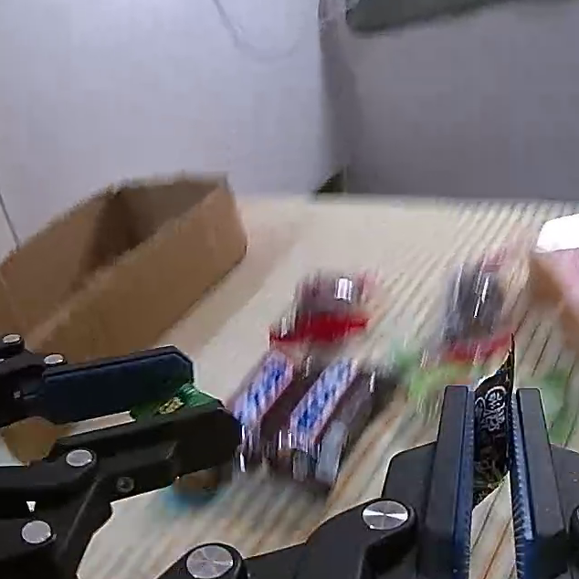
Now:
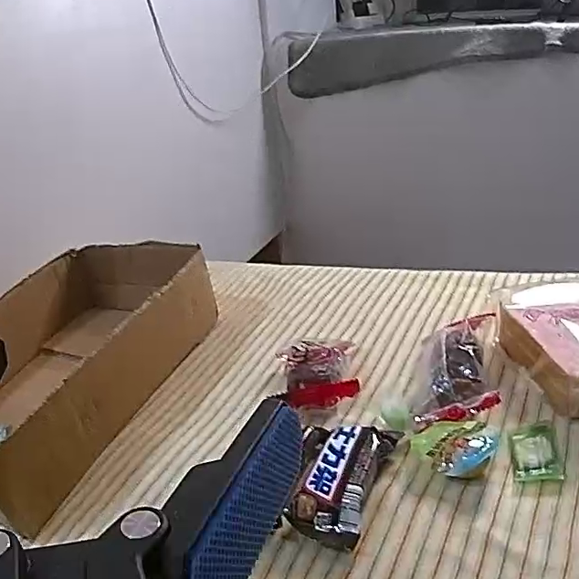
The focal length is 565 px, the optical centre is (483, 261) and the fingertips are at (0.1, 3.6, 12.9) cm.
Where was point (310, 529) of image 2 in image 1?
[287, 472]
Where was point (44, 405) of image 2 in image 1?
[51, 335]
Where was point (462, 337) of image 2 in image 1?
[478, 276]
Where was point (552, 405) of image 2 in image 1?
[572, 354]
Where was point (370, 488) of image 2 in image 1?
[358, 432]
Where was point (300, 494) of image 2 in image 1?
[281, 434]
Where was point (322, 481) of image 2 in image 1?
[307, 422]
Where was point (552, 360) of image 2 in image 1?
[570, 306]
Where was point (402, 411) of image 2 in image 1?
[411, 352]
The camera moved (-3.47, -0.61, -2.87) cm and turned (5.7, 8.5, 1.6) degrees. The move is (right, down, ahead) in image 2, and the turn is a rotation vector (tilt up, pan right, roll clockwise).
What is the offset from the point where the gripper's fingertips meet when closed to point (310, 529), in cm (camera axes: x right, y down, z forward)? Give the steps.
Match in image 1: (287, 472)
Lens distortion: large, but it mostly cancels out here
Without the rotation = (287, 472) rotated by (-5.7, -8.5, -1.6) degrees = (183, 563)
Shift in x = 183 - 310 = -127 px
Pixels from centre = 183 - 483 = -300 px
Depth = (focal length × move right - pixels from centre × move ahead) / shift = (565 × (-3.47) - (-300) × (-2.87)) / (-127) = (-1960.55 - 861) / (-127) = -2821.55 / (-127) = 22.2 cm
Right of the camera ≈ -7.7 cm
Down from the camera ≈ 11.9 cm
Offset = (right, down, depth) - fingertips = (-7.7, 11.9, 22.2) - (0.1, 3.6, 12.9) = (-7.8, 8.3, 9.3) cm
Between the fingers? no
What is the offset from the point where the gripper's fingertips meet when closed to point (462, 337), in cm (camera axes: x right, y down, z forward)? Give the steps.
Match in image 1: (478, 276)
Lens distortion: small
Without the rotation = (478, 276) rotated by (-5.7, -8.5, -1.6) degrees = (394, 335)
Shift in x = 394 - 462 = -68 px
Pixels from centre = 394 - 483 = -89 px
Depth = (focal length × move right - pixels from centre × move ahead) / shift = (565 × (-3.47) - (-89) × (-2.87)) / (-68) = (-1960.55 - 255.43) / (-68) = -2215.98 / (-68) = 32.6 cm
Right of the camera = (x - centre x) × depth / focal length = (462 - 483) × 32.6 / 565 = -1.2 cm
Down from the camera = (y - centre y) × depth / focal length = (337 - 261) × 32.6 / 565 = 4.4 cm
Offset = (right, down, depth) - fingertips = (-1.2, 4.4, 32.6) - (0.1, 3.6, 12.9) = (-1.3, 0.8, 19.7) cm
Between the fingers? no
